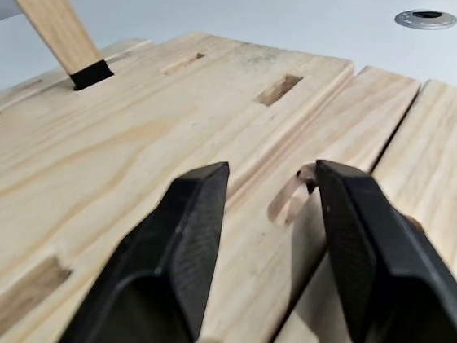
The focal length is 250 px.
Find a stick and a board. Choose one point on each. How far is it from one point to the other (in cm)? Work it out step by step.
Stick: at (53, 9), depth ≈ 15.7 cm
Board: at (163, 116), depth ≈ 14.4 cm
Difference in the image plane ≈ 10.5 cm
Depth difference = 15.7 - 14.4 = 1.3 cm
Straight-line distance = √(difference in the image plane² + depth difference²) = √(10.5² + 1.3²) = 10.6 cm
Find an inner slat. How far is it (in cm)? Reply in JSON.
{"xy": [358, 107], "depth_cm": 13.8}
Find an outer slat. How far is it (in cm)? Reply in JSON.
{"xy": [447, 131], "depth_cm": 12.1}
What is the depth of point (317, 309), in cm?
7.6
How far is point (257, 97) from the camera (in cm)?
14.8
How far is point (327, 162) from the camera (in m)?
0.098
